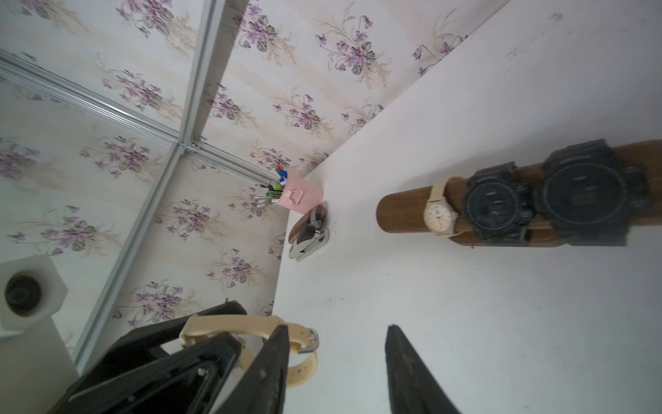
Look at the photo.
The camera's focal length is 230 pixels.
the black watch at <497, 210> offset from fingertips along pointing direction:
11 cm
forward gap from the jaw tips along the gripper's axis to the cream watch at <440, 216>:
15 cm
the black watch at <497, 210> sideways distance from gripper:
Right by 14 cm
